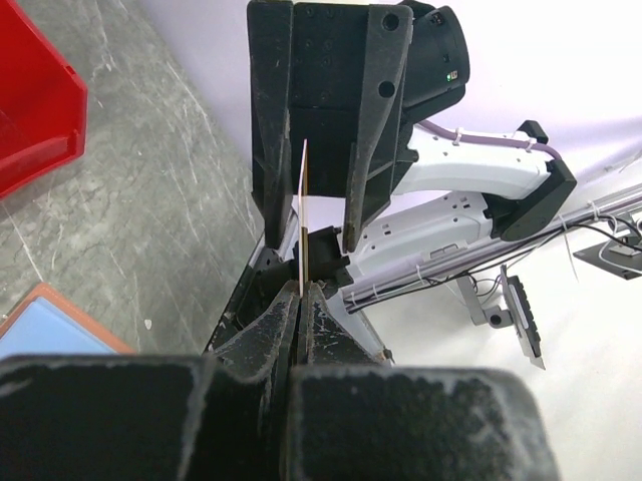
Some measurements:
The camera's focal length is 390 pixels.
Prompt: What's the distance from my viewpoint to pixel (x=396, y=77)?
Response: Approximately 7.3 in.

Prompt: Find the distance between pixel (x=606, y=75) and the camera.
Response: Approximately 27.4 in.

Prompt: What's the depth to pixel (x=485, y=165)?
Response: Approximately 15.4 in.

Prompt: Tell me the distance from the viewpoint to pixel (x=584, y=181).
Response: Approximately 31.5 in.

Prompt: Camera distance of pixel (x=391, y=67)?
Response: Approximately 7.3 in.

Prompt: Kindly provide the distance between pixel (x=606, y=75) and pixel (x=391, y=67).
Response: Approximately 28.8 in.

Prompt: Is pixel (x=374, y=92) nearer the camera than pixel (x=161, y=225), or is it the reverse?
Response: Pixel (x=374, y=92).

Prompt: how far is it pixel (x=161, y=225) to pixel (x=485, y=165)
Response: Approximately 14.3 in.

